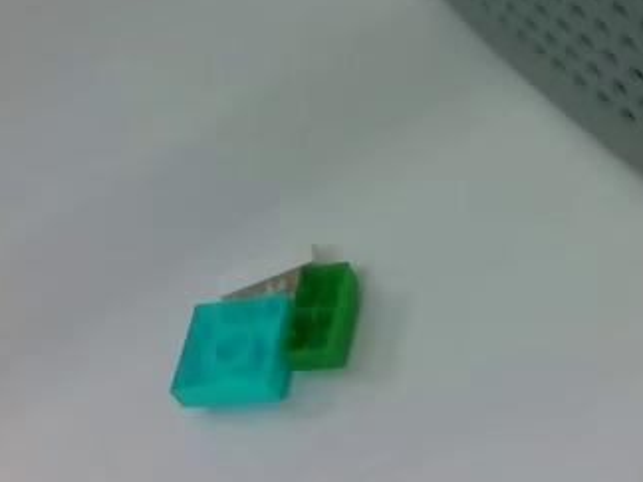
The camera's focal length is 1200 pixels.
The distance from the white table at pixel <8, 68> to the small block at pixel <266, 344> is 10 inches.
The distance from pixel <580, 256> to pixel <177, 229> is 6 inches.
The distance from pixel <183, 326> to pixel <163, 48> is 6 inches.
The distance from pixel <411, 363> to pixel <286, 477> is 2 inches.
Of the small block at pixel <266, 344> and the white table at pixel <8, 68>, the one farther from the camera is the white table.
